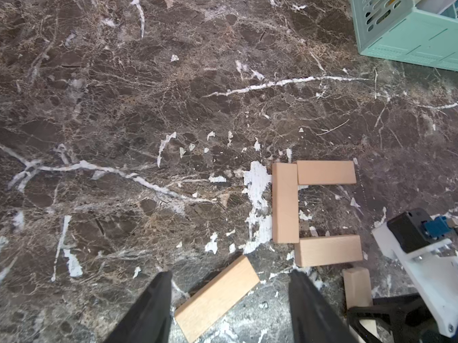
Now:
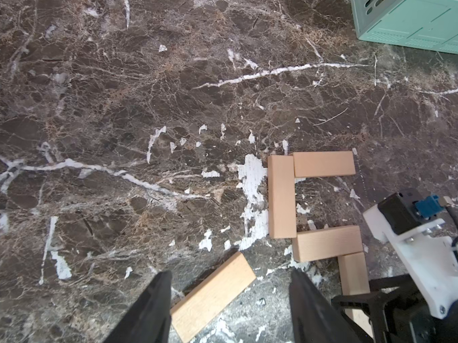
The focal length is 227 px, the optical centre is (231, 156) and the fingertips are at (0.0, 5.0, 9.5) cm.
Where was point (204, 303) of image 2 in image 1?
[209, 304]
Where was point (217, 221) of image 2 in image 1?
[223, 225]
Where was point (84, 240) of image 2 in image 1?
[95, 239]
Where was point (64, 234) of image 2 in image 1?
[77, 233]
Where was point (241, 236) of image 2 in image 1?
[246, 240]
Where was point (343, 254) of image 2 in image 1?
[344, 261]
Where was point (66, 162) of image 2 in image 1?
[80, 163]
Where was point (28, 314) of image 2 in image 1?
[40, 310]
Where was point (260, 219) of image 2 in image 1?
[264, 224]
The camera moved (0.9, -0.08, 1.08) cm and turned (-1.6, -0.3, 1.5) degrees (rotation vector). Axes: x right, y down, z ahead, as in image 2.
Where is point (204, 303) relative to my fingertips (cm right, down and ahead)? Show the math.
In image 1: (209, 304)
Lens distortion: small
Corrected for the turn = (209, 304) rotated by (1.6, 0.3, -1.5) degrees = (214, 296)
Disparity in x = 214 − 204 = 10 px
Pixels from centre = 214 − 231 = -17 px
Depth = (focal length × move right − pixels from centre × move ahead) ÷ disparity = (227 × 0.9 − (-17) × 1.08) ÷ 10 = (204.3 − (-18.36)) ÷ 10 = 222.66 ÷ 10 = 22.3 cm
Right of the camera ≈ -2.6 cm
Down from the camera ≈ 13.6 cm
Offset = (right, down, depth) − fingertips = (-2.6, 13.6, 22.3) − (0.0, 5.0, 9.5) = (-2.6, 8.6, 12.8) cm
Is that point where the fingertips would close? no
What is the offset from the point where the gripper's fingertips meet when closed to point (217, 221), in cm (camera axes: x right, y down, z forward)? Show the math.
In image 1: (223, 225)
Lens distortion: small
Corrected for the turn = (223, 225) rotated by (1.6, 0.3, -1.5) degrees = (226, 218)
Disparity in x = 226 − 217 = 9 px, too small to triangulate
Estimated depth ≈ 25.1 cm
Right of the camera ≈ -1.5 cm
Down from the camera ≈ 6.8 cm
Offset = (right, down, depth) − fingertips = (-1.5, 6.8, 25.1) − (0.0, 5.0, 9.5) = (-1.5, 1.8, 15.6) cm
Is that point where the fingertips would close? no
